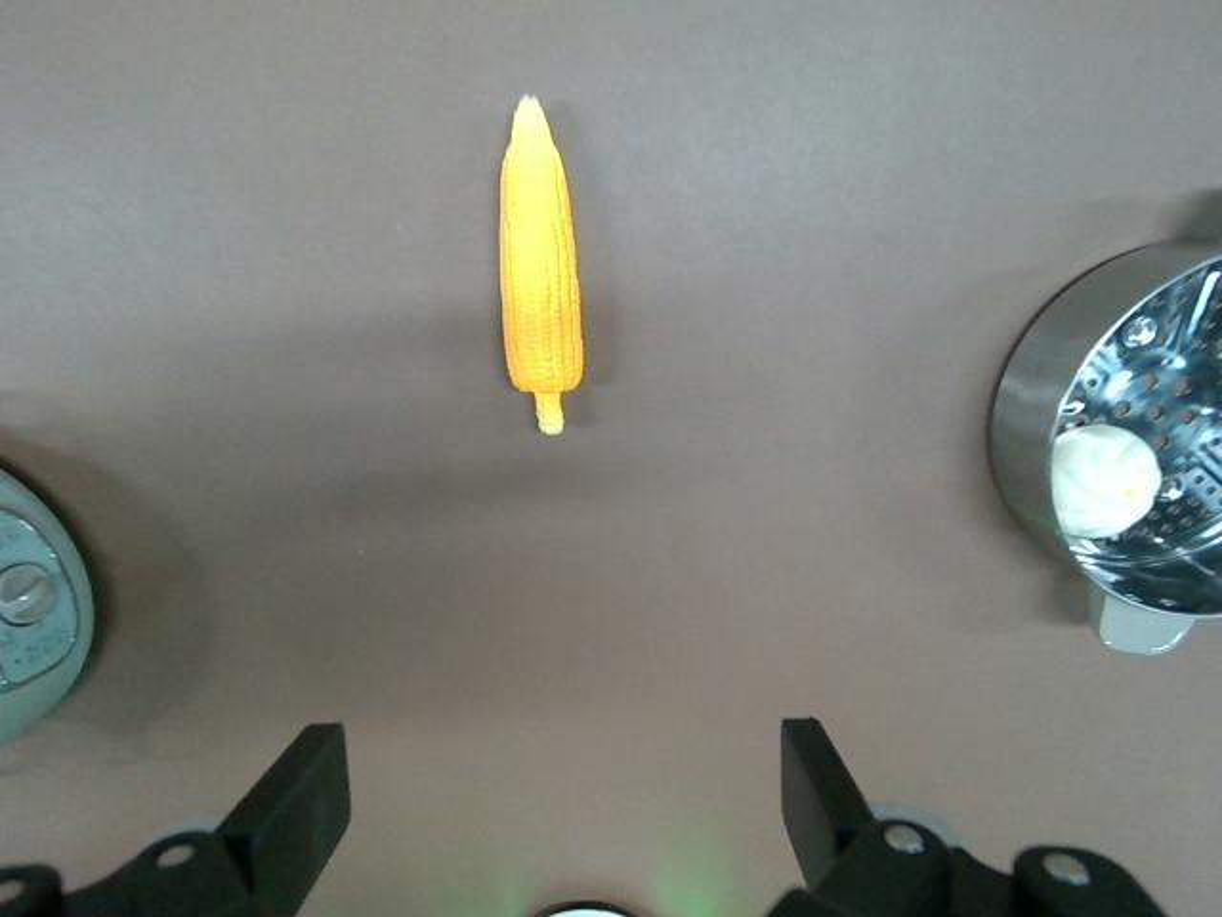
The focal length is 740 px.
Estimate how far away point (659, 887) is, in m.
0.658
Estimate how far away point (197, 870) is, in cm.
9.9
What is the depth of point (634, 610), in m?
0.570
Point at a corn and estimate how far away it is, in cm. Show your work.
Pixel: (539, 258)
Edges: (527, 96), (549, 433)
Apparent size = √((549 − 527)² + (433 − 96)²) = 338 px
True size ≈ 21.2 cm
Distance = focal length × true size ÷ apparent size = 740 × 21.2 ÷ 338 = 46.4 cm
